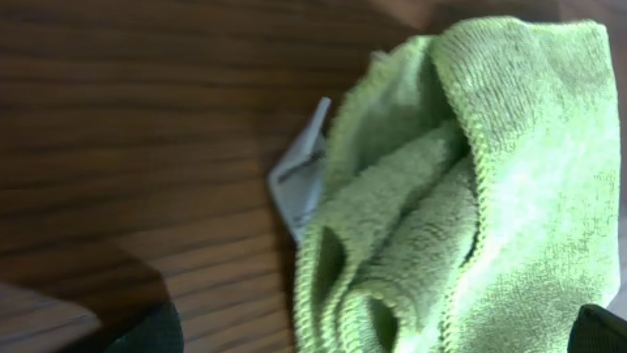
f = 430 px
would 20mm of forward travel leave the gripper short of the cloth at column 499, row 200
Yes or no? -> yes
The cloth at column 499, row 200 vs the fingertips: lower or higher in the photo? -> higher
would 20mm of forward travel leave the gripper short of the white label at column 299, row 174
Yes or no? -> yes
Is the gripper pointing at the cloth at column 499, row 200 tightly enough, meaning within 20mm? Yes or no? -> no
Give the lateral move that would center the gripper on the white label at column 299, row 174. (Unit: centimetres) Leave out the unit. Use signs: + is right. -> -2.0
